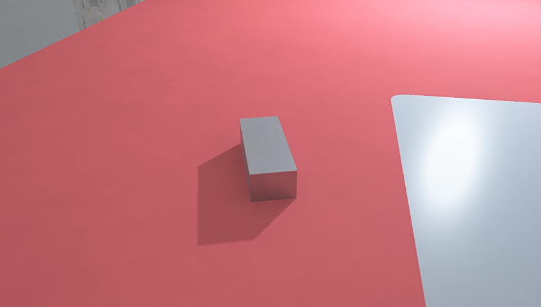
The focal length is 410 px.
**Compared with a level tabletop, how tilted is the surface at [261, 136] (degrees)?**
0 degrees

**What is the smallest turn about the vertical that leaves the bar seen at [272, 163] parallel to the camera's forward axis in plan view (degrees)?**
8 degrees

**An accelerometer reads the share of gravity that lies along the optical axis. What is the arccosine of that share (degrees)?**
59 degrees

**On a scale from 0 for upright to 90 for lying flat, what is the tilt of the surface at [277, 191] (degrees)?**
0 degrees

